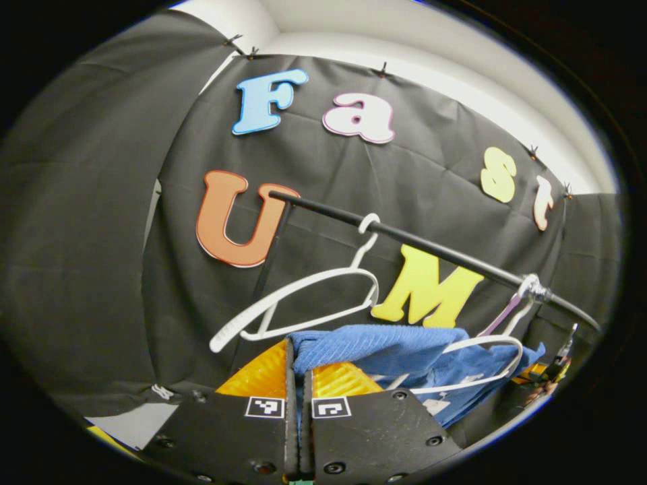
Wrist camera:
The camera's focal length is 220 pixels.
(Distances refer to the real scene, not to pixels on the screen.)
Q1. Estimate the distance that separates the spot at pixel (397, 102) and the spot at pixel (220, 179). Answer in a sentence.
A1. A straight line from the spot at pixel (397, 102) to the spot at pixel (220, 179) would be 64 cm long.

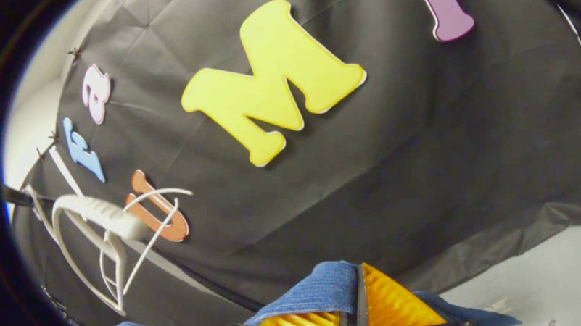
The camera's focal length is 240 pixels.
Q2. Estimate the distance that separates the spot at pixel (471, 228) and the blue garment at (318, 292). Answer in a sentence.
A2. A straight line from the spot at pixel (471, 228) to the blue garment at (318, 292) would be 87 cm long.

